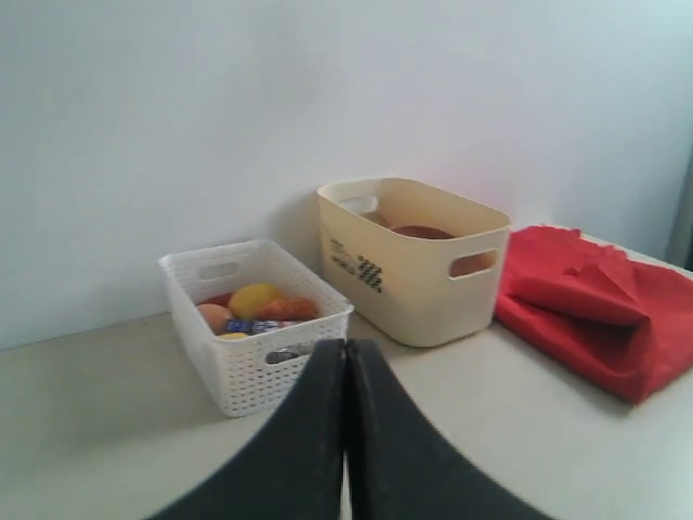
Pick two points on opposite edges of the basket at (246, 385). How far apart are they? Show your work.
Actual span ≈ 15.8 cm
Opposite edges: (186, 351), (315, 274)
Span in the image = sqrt((315 - 186)^2 + (351 - 274)^2) = 150 px
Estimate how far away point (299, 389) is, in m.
0.092
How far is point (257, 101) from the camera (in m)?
0.637
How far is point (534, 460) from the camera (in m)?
0.460
